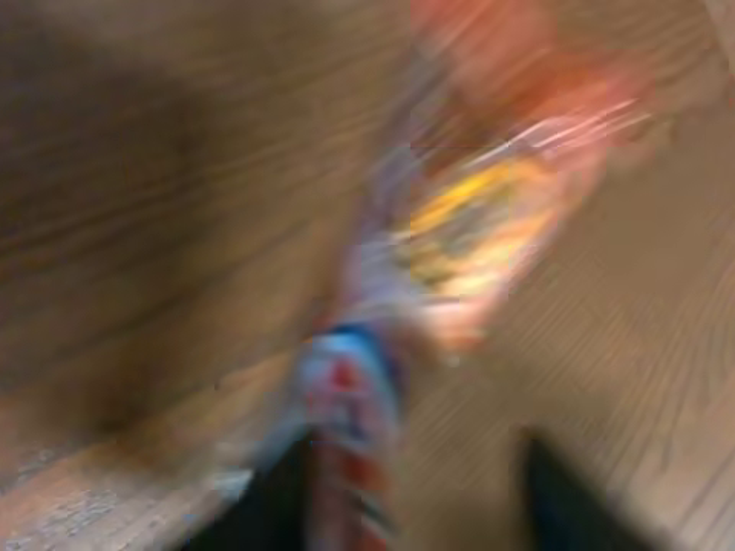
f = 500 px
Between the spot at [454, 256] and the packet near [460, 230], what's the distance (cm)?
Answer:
1.4 cm
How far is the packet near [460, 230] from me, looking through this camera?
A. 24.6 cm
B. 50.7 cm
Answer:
A
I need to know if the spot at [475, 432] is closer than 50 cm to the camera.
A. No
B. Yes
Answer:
B
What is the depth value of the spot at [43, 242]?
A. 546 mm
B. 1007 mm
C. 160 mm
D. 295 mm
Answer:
C
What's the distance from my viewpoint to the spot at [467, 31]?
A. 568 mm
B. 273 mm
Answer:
B
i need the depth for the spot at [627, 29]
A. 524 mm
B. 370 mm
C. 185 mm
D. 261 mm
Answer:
B
